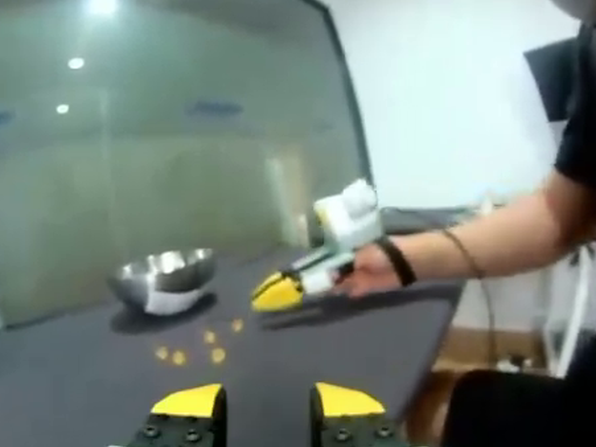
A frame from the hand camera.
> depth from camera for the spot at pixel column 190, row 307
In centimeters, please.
45.6 cm
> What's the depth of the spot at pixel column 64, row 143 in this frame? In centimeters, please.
52.4 cm
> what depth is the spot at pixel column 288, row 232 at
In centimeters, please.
115.7 cm
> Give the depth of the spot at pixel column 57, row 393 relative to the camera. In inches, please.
7.1 in
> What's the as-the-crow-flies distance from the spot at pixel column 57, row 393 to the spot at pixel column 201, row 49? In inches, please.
42.9 in
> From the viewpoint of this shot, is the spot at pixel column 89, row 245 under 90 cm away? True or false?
true
